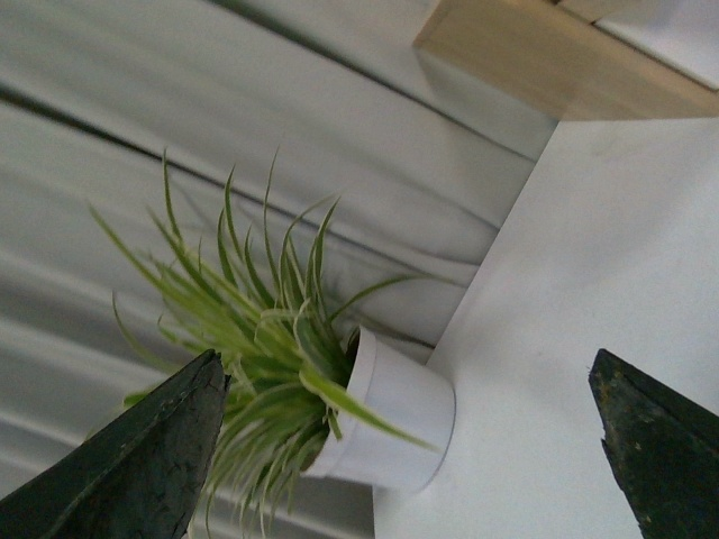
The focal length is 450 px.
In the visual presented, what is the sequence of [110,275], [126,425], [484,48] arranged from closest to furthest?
[126,425] → [484,48] → [110,275]

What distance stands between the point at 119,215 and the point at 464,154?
1.371 ft

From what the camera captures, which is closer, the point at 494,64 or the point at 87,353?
the point at 494,64

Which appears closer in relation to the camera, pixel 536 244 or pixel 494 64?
pixel 494 64

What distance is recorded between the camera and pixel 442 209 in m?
0.58

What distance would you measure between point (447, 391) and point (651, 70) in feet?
1.19

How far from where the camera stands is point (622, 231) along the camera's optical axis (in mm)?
365

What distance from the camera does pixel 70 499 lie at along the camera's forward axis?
59 millimetres

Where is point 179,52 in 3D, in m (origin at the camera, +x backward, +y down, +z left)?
(-0.478, -0.240, 0.194)

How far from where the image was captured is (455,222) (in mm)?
588

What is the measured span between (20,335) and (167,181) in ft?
0.91

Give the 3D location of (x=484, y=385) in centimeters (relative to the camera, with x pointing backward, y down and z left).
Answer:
(-47.4, 11.6, -13.3)

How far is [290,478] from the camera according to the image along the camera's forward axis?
49.5cm

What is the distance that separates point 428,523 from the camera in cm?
46.8

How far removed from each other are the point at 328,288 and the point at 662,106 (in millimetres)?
391

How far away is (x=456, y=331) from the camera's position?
59.6 centimetres

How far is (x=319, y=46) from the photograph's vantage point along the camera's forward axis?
1.643ft

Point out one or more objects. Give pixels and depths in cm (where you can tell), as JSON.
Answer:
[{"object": "white pot", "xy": [394, 416]}, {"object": "light-wood box", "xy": [528, 57], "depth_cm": 36.9}, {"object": "spider plant", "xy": [258, 336], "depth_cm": 44.3}]
